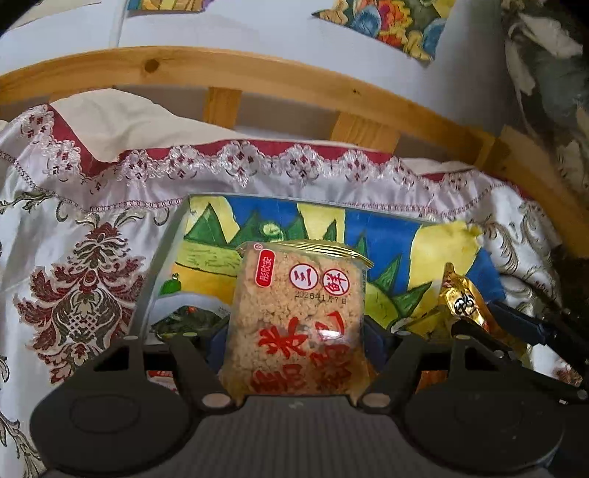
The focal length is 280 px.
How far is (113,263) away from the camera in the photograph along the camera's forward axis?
221mm

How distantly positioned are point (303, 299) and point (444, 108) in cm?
51.9

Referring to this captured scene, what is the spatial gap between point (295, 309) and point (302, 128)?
1.036 ft

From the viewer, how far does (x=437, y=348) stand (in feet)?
0.28

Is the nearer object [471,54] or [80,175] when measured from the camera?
[80,175]

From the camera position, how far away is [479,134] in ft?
1.39

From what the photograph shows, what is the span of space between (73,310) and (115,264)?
6.4 cm

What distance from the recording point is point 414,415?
0.05 meters

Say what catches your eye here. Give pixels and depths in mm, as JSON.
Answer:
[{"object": "rice-crisp packet", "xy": [298, 316], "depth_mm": 129}, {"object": "painted tray", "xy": [383, 235], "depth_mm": 298}]

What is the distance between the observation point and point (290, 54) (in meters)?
0.33

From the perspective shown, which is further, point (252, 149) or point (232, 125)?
point (232, 125)

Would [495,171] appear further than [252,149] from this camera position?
Yes

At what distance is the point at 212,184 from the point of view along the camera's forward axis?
0.28 metres

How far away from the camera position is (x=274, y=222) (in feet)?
0.93

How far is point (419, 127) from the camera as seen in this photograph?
38.8cm

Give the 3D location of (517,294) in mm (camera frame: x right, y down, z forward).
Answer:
(266, 48, 247)

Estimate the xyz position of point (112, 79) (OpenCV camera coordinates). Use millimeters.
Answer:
(-245, -233, 241)

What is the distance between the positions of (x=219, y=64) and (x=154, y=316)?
11.99 inches
